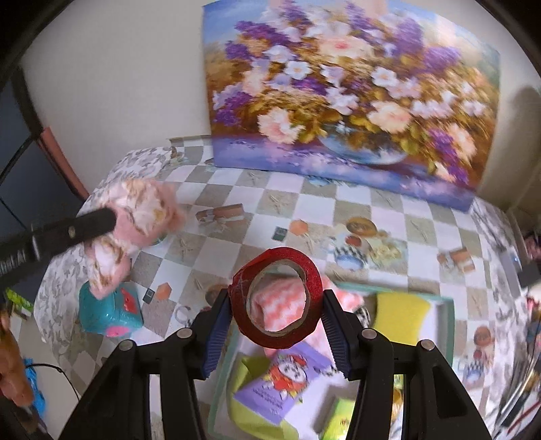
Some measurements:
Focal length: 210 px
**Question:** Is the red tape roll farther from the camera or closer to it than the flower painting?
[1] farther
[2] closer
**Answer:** 2

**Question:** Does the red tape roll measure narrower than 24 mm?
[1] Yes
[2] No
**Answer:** 2

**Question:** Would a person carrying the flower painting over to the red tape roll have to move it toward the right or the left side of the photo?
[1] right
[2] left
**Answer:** 2

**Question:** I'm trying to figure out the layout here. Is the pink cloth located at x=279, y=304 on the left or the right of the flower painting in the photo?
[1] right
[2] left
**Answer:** 2

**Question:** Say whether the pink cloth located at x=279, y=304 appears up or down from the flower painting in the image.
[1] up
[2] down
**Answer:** 2

